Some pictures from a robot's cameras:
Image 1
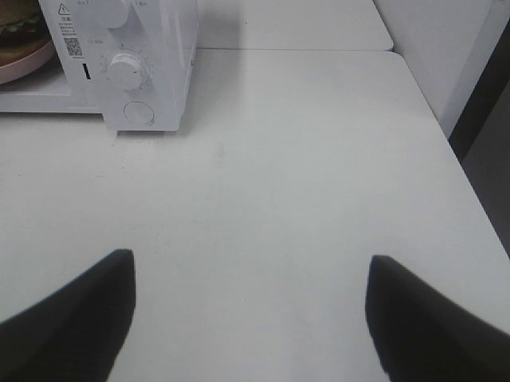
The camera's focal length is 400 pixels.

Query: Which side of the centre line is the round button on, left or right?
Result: left
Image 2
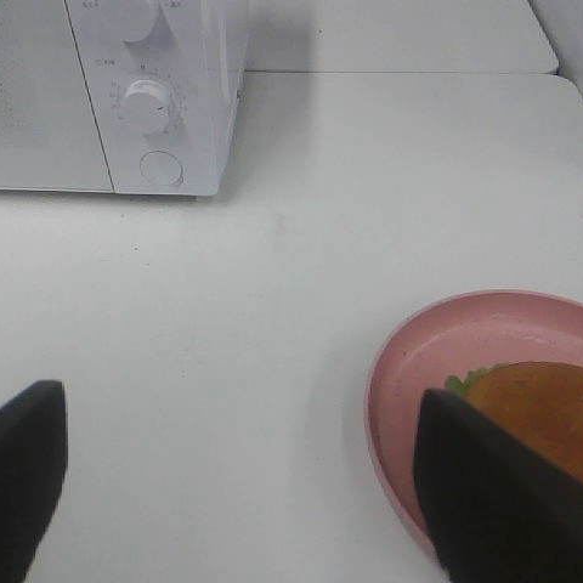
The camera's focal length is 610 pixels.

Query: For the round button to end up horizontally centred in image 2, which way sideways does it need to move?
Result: right
